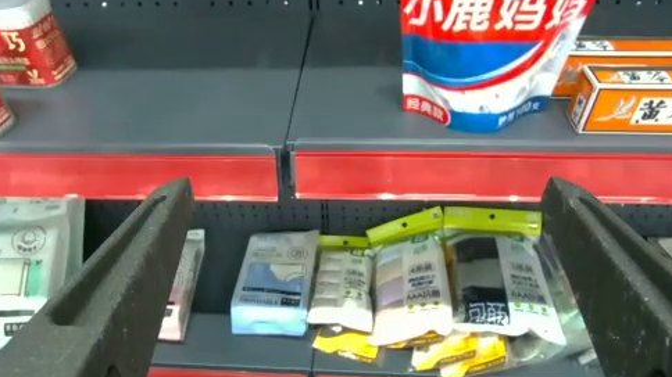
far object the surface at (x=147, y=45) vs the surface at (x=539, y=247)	the surface at (x=539, y=247)
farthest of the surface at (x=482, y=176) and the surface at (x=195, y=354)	the surface at (x=195, y=354)
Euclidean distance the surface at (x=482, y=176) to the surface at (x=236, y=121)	0.217 meters
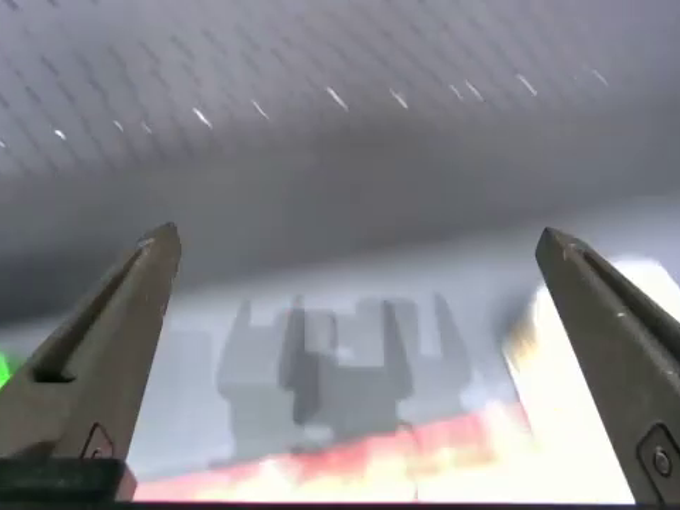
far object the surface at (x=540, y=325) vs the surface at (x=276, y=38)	the surface at (x=276, y=38)
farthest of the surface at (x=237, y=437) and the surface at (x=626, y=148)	the surface at (x=626, y=148)
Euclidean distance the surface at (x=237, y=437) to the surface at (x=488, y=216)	0.271 meters
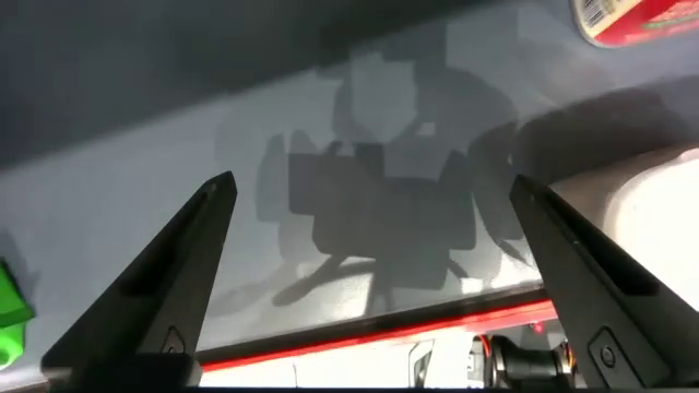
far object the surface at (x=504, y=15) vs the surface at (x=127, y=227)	the surface at (x=127, y=227)
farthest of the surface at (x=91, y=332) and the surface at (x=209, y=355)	the surface at (x=209, y=355)
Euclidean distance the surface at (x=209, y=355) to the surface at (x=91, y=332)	0.139 meters
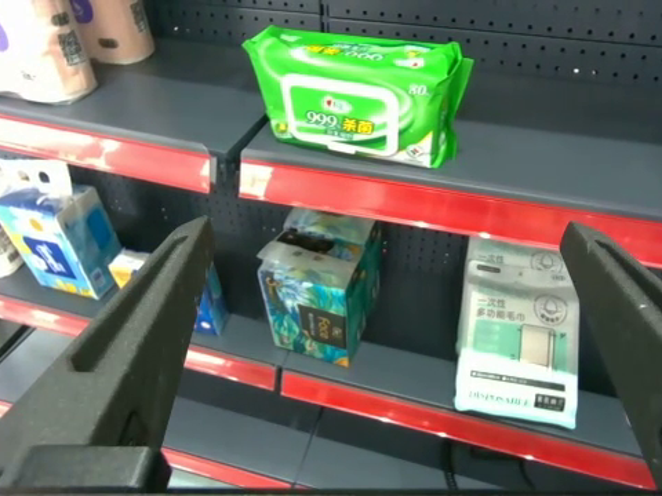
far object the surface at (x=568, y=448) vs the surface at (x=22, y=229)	the surface at (x=22, y=229)
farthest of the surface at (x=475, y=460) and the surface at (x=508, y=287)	the surface at (x=475, y=460)
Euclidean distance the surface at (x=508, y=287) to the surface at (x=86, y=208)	0.681 meters
